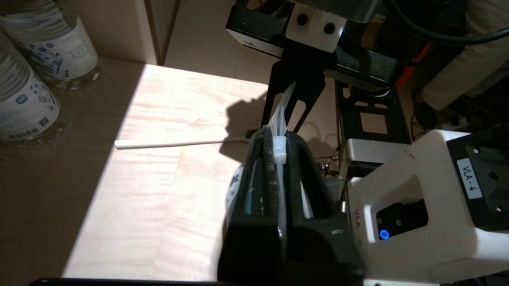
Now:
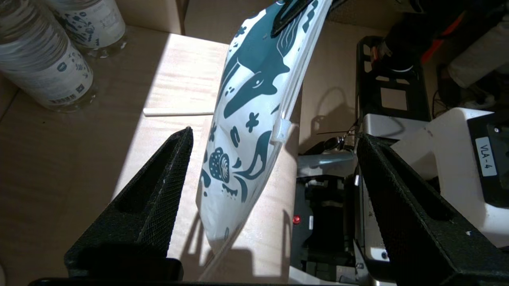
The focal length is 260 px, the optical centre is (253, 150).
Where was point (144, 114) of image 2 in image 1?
[115, 147]
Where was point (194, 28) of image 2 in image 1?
[174, 59]
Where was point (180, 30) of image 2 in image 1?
[156, 61]
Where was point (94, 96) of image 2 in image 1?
[61, 130]
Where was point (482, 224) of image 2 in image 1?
[475, 250]
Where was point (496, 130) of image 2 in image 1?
[475, 151]
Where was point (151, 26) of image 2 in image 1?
[126, 57]
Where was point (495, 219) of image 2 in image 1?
[487, 245]
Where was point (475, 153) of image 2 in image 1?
[458, 175]
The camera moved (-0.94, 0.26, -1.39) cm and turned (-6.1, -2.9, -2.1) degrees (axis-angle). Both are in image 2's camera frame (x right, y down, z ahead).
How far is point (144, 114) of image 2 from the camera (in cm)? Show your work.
In image 1: (115, 147)
Lens distortion: small
Corrected for the turn = (115, 147) rotated by (6.1, 2.9, 2.1) degrees = (131, 115)
Disparity in x = 131 - 144 = -13 px
Pixels from centre = 131 - 253 = -122 px
Depth = (focal length * move right - pixels from centre * move ahead) / disparity = (260 * (-0.94) - (-122) * (-1.39)) / (-13) = (-244.4 - 169.58) / (-13) = -413.98 / (-13) = 31.8 cm
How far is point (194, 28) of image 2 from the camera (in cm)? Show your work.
In image 1: (174, 59)
Lens distortion: small
Corrected for the turn = (174, 59) rotated by (6.1, 2.9, 2.1) degrees = (189, 25)
Disparity in x = 189 - 194 = -5 px, too small to triangulate
Depth ~ 137.8 cm
